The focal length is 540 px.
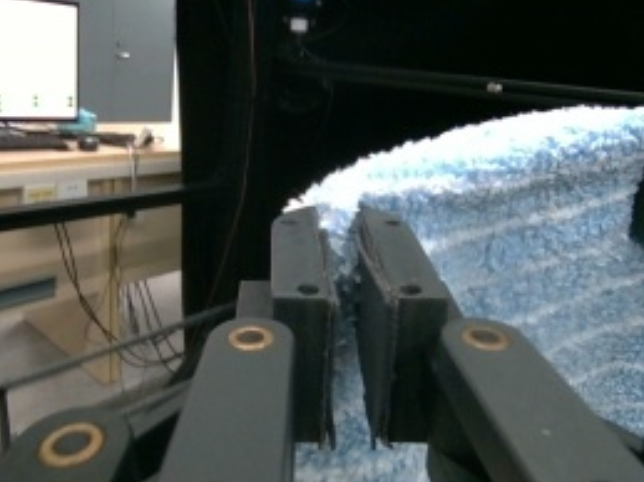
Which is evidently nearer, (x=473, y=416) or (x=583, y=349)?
(x=473, y=416)

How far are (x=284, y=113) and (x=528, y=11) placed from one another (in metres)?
0.62

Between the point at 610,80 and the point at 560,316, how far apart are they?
1.00 meters

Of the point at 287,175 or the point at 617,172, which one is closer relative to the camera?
the point at 617,172

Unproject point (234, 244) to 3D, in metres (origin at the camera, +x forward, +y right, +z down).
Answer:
(1.433, -0.236, 0.009)

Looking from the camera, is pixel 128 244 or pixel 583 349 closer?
pixel 583 349

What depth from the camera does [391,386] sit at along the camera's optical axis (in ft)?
0.27

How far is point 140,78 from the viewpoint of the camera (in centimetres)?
458.5

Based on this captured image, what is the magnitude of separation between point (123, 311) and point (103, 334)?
8.7 centimetres

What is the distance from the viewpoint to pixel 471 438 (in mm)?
65

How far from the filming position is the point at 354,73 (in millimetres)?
1249

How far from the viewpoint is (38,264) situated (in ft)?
4.46

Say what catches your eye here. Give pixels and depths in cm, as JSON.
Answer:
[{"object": "towel", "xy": [550, 234], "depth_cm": 15.6}]

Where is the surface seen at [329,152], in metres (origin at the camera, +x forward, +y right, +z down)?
(1.387, 0.016, -0.228)

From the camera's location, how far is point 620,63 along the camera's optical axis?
989 mm

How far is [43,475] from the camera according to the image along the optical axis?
0.05 m

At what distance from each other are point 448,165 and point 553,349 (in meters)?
0.08

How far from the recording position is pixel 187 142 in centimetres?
132.5
